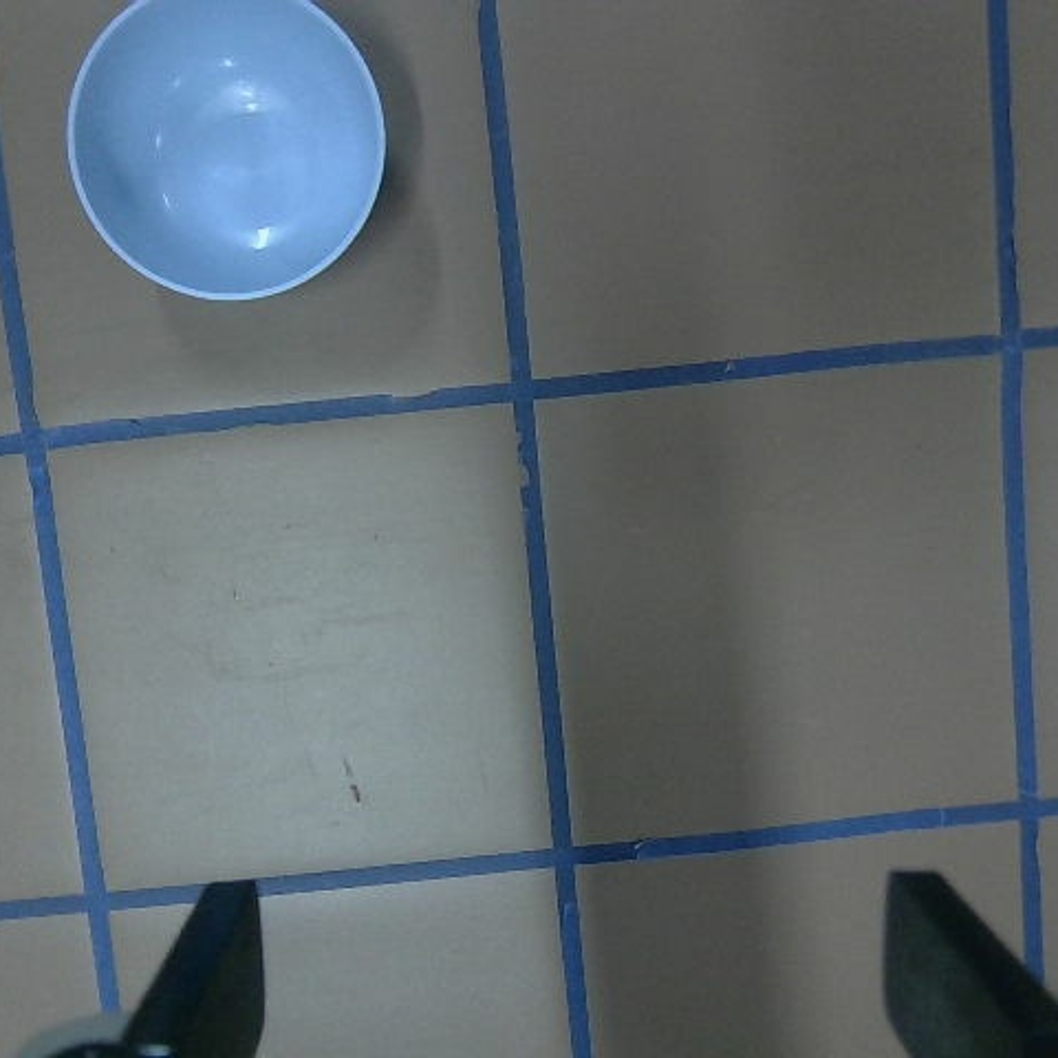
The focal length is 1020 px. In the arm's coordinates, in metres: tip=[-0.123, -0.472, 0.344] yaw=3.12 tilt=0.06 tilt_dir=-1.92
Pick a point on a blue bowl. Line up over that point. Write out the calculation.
Blue bowl: at (228, 137)
Where the gripper would land: (504, 605)
Error right in the image ≈ -0.125 m
Error up in the image ≈ 0.226 m
Image right, in the arm's axes = (cos(yaw), sin(yaw)) = (cos(3.12), sin(3.12)) = (-1.000, 0.022)
Image up, in the arm's axes = (-sin(yaw), cos(yaw)) = (-0.022, -1.000)
Move = error right × image right + error up × image up = -0.125 × (-1.000, 0.022) + 0.226 × (-0.022, -1.000) = (0.120, -0.229) m
New position = tip + move = (-0.123, -0.472) + (0.120, -0.229) = (-0.003, -0.701) m
Distance to move = √(0.120² + (-0.229)²) = 0.259 m
Lined up before the move (within 0.02 m)? 0.259 ≥ 0.02, so no
